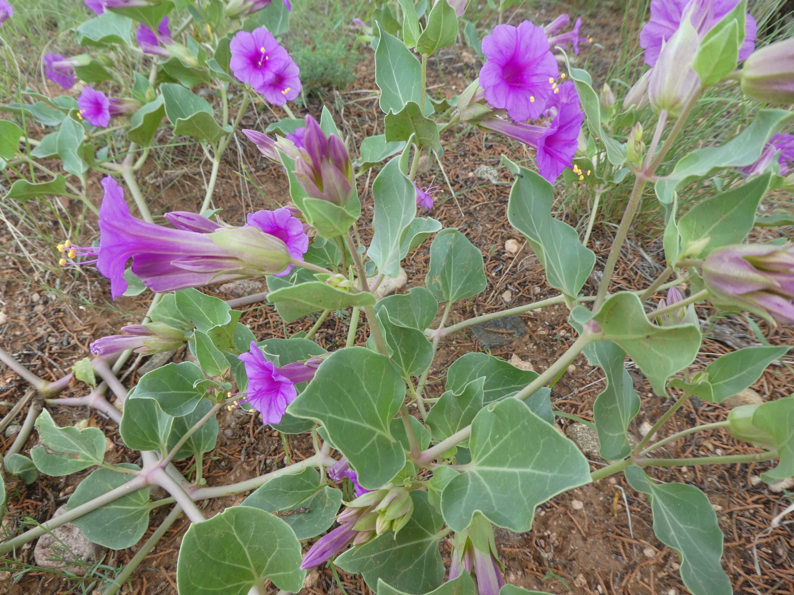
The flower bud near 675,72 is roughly 1.7 centimetres across.
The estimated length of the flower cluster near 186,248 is 8.3 centimetres.
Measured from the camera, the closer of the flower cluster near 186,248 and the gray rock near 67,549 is the flower cluster.
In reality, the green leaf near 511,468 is 4.7 centimetres wide.
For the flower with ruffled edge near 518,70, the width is 3.7 centimetres.
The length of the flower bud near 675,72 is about 3.4 centimetres.
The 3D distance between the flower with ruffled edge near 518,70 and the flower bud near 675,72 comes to 9.2 centimetres.
